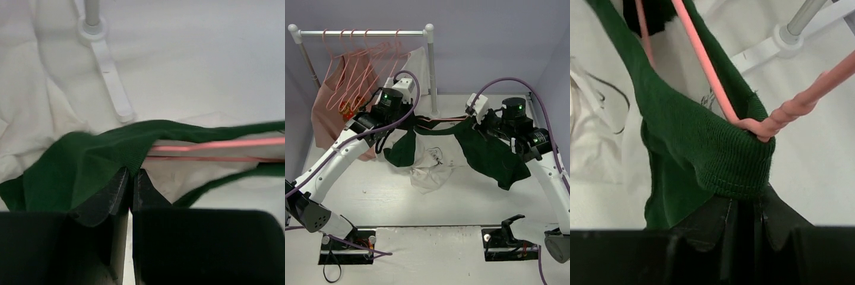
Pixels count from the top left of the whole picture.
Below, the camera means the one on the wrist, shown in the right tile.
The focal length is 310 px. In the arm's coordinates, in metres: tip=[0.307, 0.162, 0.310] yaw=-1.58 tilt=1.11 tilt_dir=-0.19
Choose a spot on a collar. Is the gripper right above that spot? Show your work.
Collar: pixel (725, 156)
Spot straight below the gripper: (671, 197)
Offset right in the image: about -0.020 m (measured in the arm's xy plane; from this camera angle, the point appears right of the landing spot)
Offset up in the image: about 0.004 m
Image right, in the arm's axes = (cos(yaw), sin(yaw)) = (cos(-1.58), sin(-1.58)) = (-0.009, -1.000)
Image up, in the arm's axes = (-sin(yaw), cos(yaw)) = (1.000, -0.009)
Move = offset right * image right + offset up * image up = -0.020 * (-0.009, -1.000) + 0.004 * (1.000, -0.009) = (0.004, 0.020) m
Goal = tip + move = (0.307, 0.162) + (0.004, 0.020) = (0.311, 0.182) m
Distance to move = sqrt(0.004^2 + 0.020^2) = 0.02040 m
Lined up (within 0.02 m)? 0.02040 >= 0.02, so no
